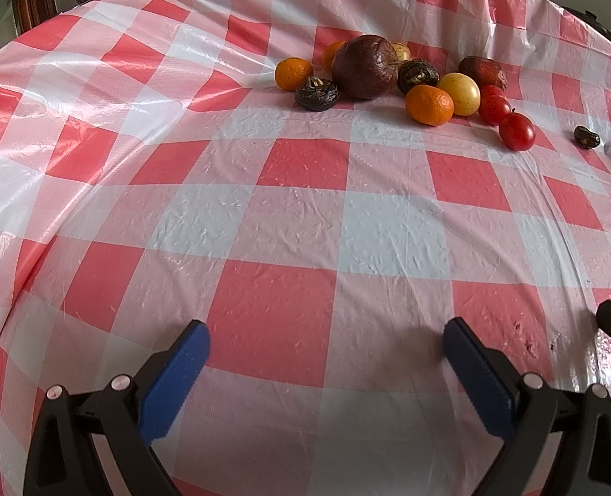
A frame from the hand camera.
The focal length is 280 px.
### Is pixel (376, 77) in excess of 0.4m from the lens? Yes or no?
no

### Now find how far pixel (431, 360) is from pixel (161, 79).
The distance is about 30.7cm.

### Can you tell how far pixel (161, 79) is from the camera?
The depth is 21.1cm.

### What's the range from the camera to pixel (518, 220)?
Close to 14.6cm.

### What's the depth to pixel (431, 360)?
Its depth is about 10.5cm.

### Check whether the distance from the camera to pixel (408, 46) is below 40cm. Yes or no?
yes

